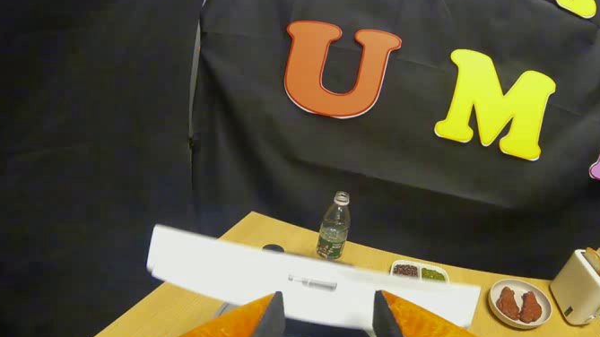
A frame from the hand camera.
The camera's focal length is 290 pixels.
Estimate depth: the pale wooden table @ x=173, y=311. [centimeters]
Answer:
41.4
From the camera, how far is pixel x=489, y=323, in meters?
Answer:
0.421
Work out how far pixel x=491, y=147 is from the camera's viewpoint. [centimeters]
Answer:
65.4
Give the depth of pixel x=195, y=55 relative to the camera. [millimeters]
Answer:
787
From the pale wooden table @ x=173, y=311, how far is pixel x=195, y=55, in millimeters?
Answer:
778
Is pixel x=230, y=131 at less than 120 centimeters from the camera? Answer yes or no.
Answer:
yes
